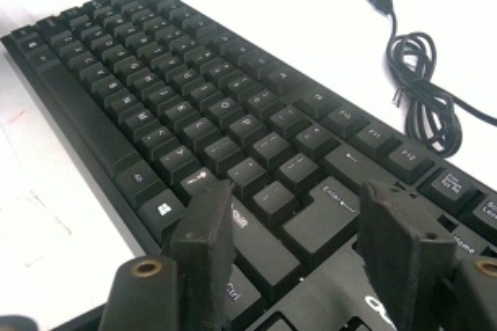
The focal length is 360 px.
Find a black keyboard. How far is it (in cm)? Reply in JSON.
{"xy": [183, 111], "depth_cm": 18.7}
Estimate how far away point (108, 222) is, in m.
0.171
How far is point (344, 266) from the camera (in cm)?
13.3
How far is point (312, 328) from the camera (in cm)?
11.9
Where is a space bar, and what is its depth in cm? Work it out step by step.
Pixel: (113, 150)
Endpoints: (75, 126), (100, 108)
Size in the image = √((100 − 75)² + (126 − 108)²) = 31 px
Physical size ≈ 1.6 cm
Depth = focal length × physical size / size in the image = 360 × 1.6 / 31 = 18.6 cm
